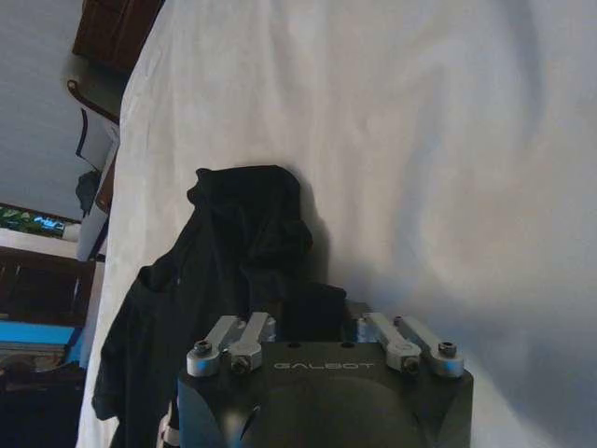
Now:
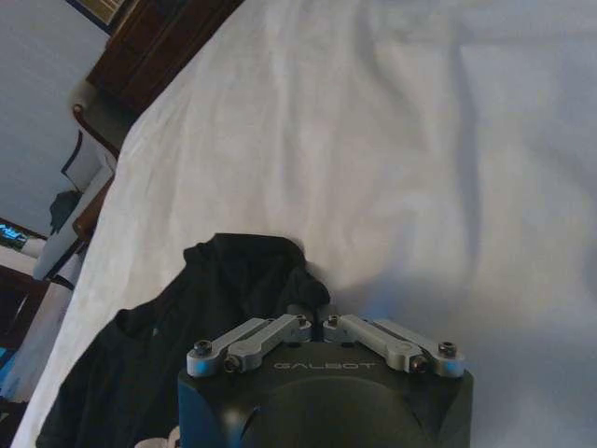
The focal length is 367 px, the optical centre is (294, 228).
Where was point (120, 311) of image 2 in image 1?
[142, 268]
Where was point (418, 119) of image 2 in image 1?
out of view
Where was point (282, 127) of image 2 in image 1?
[268, 26]
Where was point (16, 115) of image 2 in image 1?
[18, 105]
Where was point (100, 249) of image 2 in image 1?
[119, 216]
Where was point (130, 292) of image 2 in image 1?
[149, 248]
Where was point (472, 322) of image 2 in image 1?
[548, 184]
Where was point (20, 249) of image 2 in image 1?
[60, 237]
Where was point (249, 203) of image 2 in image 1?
[247, 124]
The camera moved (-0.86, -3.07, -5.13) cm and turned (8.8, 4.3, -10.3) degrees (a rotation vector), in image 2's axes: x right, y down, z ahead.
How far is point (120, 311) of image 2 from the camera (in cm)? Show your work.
In image 1: (142, 268)
Lens distortion: small
Corrected for the turn = (142, 268) rotated by (-8.8, -4.3, 10.3) degrees = (94, 296)
Parallax in x = 94 - 120 = -26 px
Pixels from centre = 94 - 294 = -200 px
Depth = (focal length · move right - pixels from centre · move ahead) / parallax = (367 · (-0.86) - (-200) · (-5.13)) / (-26) = (-315.62 - 1026) / (-26) = -1341.62 / (-26) = 51.6 cm
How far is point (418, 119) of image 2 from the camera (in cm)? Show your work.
In image 1: out of view, so can't triangulate
Depth by eye ≈ 31.0 cm
